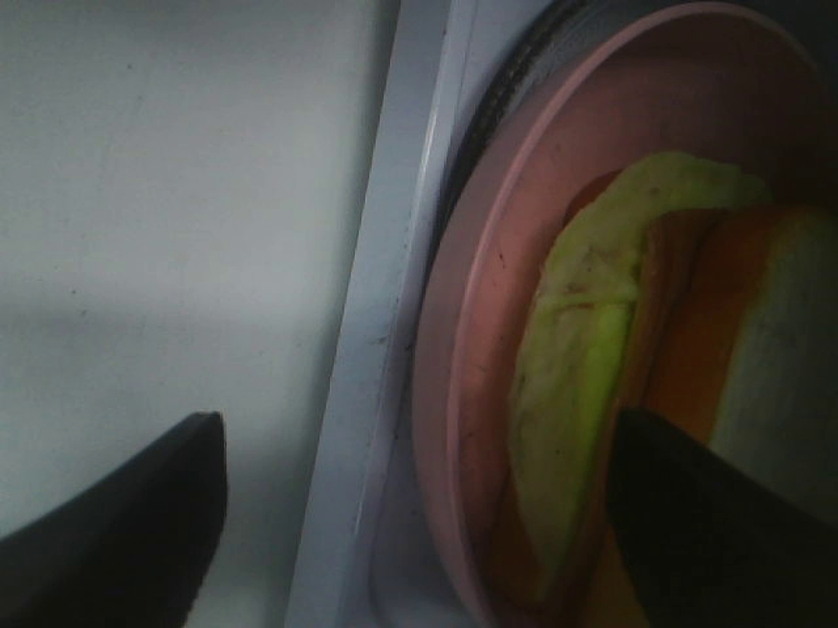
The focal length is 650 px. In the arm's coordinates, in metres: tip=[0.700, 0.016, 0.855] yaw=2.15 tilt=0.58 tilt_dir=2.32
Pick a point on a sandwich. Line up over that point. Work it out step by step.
Sandwich: pixel (589, 380)
Spot straight below the gripper: (229, 312)
Gap right in the picture ≈ 0.079 m
Gap up in the picture ≈ -0.014 m
Picture right, in the arm's axes = (cos(yaw), sin(yaw)) = (cos(2.15), sin(2.15)) = (-0.547, 0.837)
Picture up, in the arm's axes = (-sin(yaw), cos(yaw)) = (-0.837, -0.547)
Move = gap right · picture right + gap up · picture up = 0.079 · (-0.547, 0.837) + (-0.014) · (-0.837, -0.547) = (-0.031, 0.074) m
Target = tip + move = (0.700, 0.016) + (-0.031, 0.074) = (0.669, 0.090) m
Distance to move = √((-0.031)² + 0.074²) = 0.080 m
Lined up before moving (within 0.02 m)? 0.080 ≥ 0.02, so no
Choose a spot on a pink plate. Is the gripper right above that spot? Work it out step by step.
Pink plate: pixel (485, 329)
Spot straight below the gripper: (229, 312)
Gap right in the picture ≈ 0.053 m
Gap up in the picture ≈ 0.002 m
Picture right, in the arm's axes = (cos(yaw), sin(yaw)) = (cos(2.15), sin(2.15)) = (-0.547, 0.837)
Picture up, in the arm's axes = (-sin(yaw), cos(yaw)) = (-0.837, -0.547)
Move = gap right · picture right + gap up · picture up = 0.053 · (-0.547, 0.837) + 0.002 · (-0.837, -0.547) = (-0.031, 0.043) m
Target = tip + move = (0.700, 0.016) + (-0.031, 0.043) = (0.669, 0.059) m
Distance to move = √((-0.031)² + 0.043²) = 0.053 m
Lined up (within 0.02 m)? 0.053 ≥ 0.02, so no
